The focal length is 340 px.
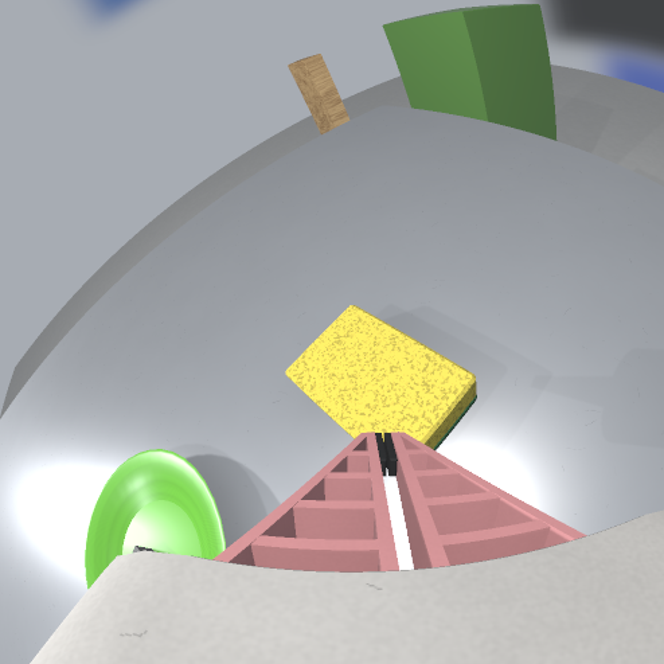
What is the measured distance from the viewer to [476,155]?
1.165 ft

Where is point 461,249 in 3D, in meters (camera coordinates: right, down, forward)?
(0.111, -0.072, 0.269)

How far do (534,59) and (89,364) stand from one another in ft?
4.847

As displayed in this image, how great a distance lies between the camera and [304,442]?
22.1 cm

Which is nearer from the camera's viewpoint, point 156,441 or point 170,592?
point 170,592

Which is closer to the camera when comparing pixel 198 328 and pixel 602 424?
pixel 602 424

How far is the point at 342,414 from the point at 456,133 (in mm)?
441

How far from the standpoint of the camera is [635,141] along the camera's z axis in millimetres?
1382

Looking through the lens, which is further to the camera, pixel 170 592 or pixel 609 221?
pixel 609 221

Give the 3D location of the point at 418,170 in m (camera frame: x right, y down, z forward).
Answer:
(0.106, -0.203, 0.377)

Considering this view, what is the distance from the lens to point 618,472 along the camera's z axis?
0.125 m

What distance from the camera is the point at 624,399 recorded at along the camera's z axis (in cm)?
14.5

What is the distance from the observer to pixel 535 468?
0.151 meters

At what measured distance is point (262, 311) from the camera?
32.4cm

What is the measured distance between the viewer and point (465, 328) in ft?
0.732

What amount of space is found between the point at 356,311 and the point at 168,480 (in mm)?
200

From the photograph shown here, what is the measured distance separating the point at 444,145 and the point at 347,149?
17.1 centimetres
